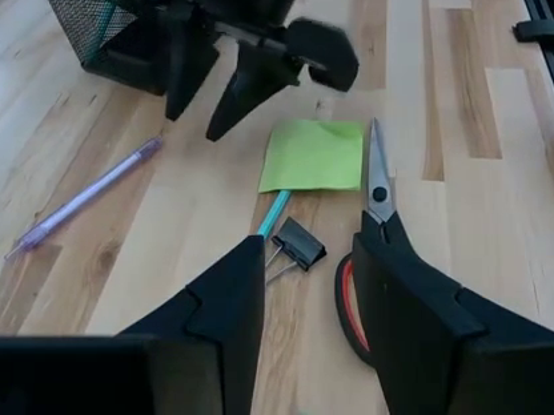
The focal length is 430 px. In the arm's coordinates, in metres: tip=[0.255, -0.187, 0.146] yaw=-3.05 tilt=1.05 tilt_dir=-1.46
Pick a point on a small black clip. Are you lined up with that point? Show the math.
Small black clip: at (293, 240)
Spot straight below the gripper: (302, 407)
Offset right in the image ≈ -0.002 m
Offset up in the image ≈ 0.099 m
Image right, in the arm's axes = (cos(yaw), sin(yaw)) = (cos(-3.05), sin(-3.05)) = (-0.996, -0.091)
Image up, in the arm's axes = (-sin(yaw), cos(yaw)) = (0.091, -0.996)
Move = offset right · image right + offset up · image up = -0.002 · (-0.996, -0.091) + 0.099 · (0.091, -0.996) = (0.011, -0.098) m
Goal = tip + move = (0.255, -0.187) + (0.011, -0.098) = (0.266, -0.285) m
Length of the move = √(0.011² + (-0.098)²) = 0.099 m
Lined up (within 0.02 m)? 0.099 ≥ 0.02, so no
